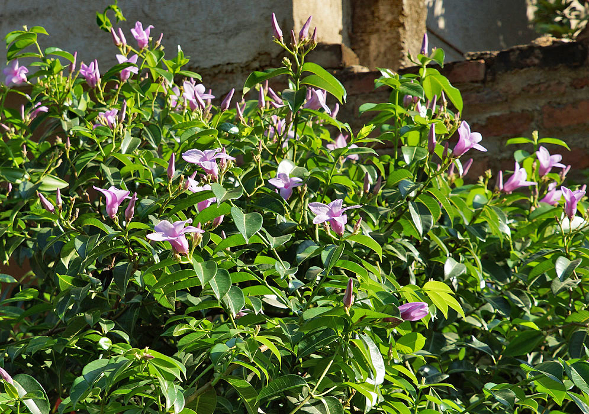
depth of the green leaf at (282, 385): 100.1 cm
